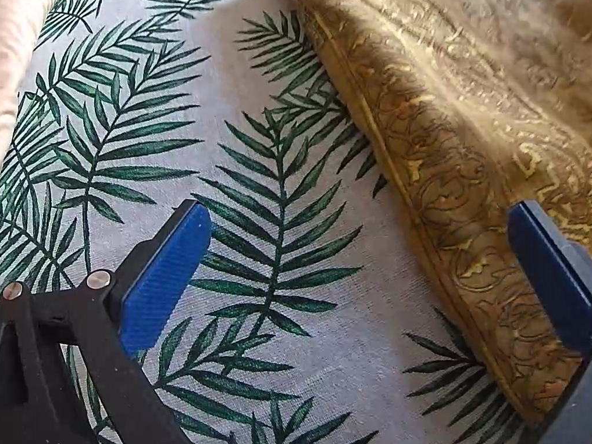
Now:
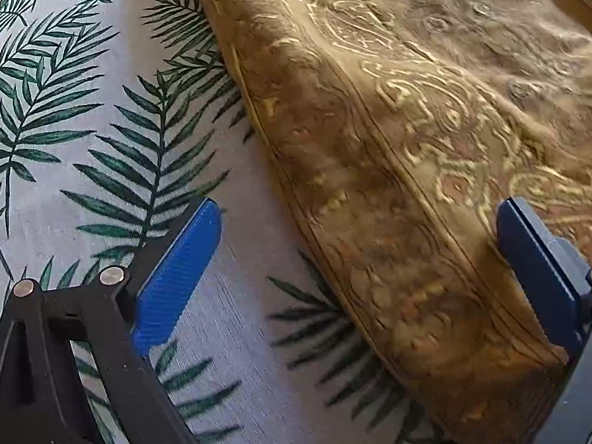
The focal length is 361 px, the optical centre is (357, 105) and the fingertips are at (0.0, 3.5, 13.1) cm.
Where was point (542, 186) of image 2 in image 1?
out of view
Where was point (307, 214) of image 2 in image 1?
[452, 277]
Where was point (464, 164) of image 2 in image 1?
[581, 228]
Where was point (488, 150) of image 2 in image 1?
out of view
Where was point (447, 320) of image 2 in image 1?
[571, 364]
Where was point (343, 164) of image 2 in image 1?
[484, 230]
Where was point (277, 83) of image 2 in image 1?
[421, 145]
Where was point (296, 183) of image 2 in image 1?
[442, 248]
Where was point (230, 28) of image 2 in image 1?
[355, 73]
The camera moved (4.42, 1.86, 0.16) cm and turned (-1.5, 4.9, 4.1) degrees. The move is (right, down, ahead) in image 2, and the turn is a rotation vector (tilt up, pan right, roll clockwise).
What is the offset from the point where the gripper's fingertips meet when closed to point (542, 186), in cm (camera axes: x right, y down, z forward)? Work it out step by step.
Match in image 1: out of view, so can't triangulate
Depth by eye ≈ 11.8 cm
Right of the camera ≈ 6.8 cm
Down from the camera ≈ 3.0 cm
From the fingertips = (right, down, depth) - fingertips = (6.8, 3.0, 11.8) - (0.0, 3.5, 13.1) = (6.8, -0.5, -1.3) cm
Between the fingers? no
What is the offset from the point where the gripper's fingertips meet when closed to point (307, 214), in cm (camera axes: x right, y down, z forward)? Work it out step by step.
Match in image 1: (452, 277)
Lens distortion: too large to triangulate
Depth by eye ≈ 11.5 cm
Right of the camera ≈ -1.7 cm
Down from the camera ≈ 3.6 cm
From the fingertips = (right, down, depth) - fingertips = (-1.7, 3.6, 11.5) - (0.0, 3.5, 13.1) = (-1.7, 0.1, -1.6) cm
Between the fingers? yes
